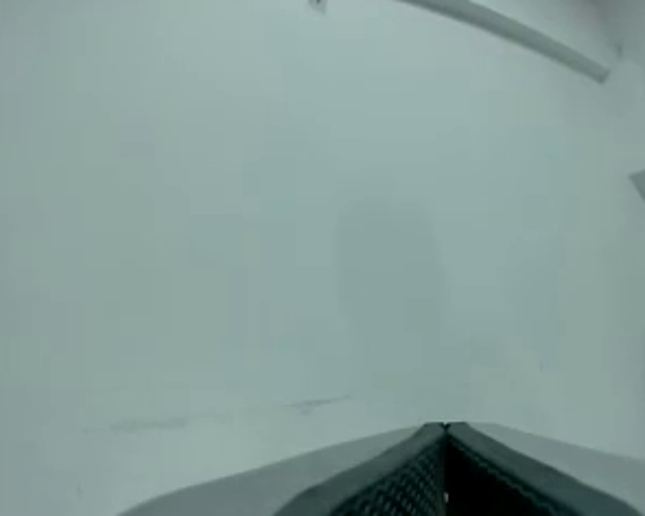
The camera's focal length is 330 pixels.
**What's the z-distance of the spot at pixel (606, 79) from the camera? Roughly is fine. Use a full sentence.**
The z-distance from the camera to the spot at pixel (606, 79) is 1.00 m.

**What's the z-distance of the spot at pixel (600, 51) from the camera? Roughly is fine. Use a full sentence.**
The z-distance from the camera to the spot at pixel (600, 51) is 0.96 m.

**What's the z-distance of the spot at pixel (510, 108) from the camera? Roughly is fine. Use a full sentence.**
The z-distance from the camera to the spot at pixel (510, 108) is 0.85 m.

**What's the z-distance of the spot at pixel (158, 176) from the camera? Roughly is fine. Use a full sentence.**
The z-distance from the camera to the spot at pixel (158, 176) is 0.65 m.

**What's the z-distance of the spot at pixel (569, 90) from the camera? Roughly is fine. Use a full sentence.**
The z-distance from the camera to the spot at pixel (569, 90) is 0.93 m.

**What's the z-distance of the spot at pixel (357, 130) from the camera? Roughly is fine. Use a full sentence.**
The z-distance from the camera to the spot at pixel (357, 130) is 0.74 m.

